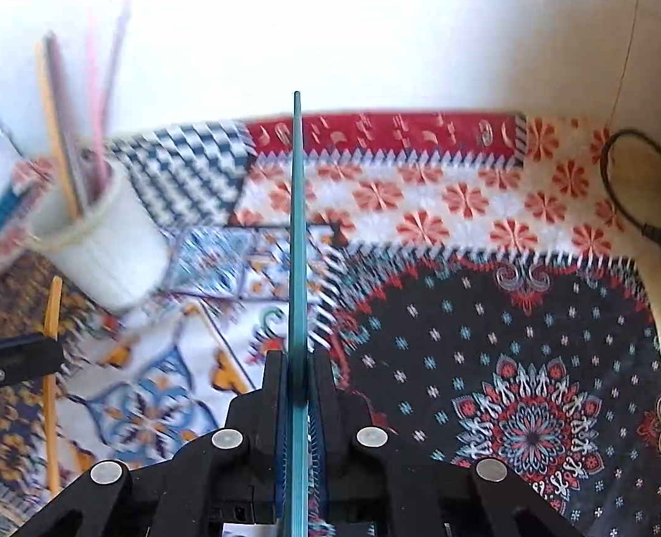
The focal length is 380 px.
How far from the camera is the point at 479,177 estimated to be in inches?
12.42

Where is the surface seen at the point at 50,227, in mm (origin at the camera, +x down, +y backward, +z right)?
(-33, -239, -216)

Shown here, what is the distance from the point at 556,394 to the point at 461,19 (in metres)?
0.27

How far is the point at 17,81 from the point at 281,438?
19.35 inches

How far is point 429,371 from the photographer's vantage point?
0.739ft

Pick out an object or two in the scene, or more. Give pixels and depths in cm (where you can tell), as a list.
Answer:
- yellow chopstick (53, 304)
- cup (109, 242): 23.1 cm
- teal chopstick (297, 230): 15.0 cm

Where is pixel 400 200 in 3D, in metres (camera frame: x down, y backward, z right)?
(-0.054, -0.305, 0.057)

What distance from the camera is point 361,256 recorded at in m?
0.28

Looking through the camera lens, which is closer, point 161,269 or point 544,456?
point 544,456

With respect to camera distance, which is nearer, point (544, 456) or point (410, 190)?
point (544, 456)

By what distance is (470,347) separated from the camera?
0.23m

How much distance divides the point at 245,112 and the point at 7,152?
31.3cm

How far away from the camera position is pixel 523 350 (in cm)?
22.4

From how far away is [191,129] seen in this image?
0.34 meters

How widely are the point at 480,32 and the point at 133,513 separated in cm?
33.1

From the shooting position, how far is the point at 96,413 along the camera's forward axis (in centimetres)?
22.6

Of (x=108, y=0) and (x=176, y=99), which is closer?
(x=108, y=0)

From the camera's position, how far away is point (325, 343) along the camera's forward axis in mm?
243
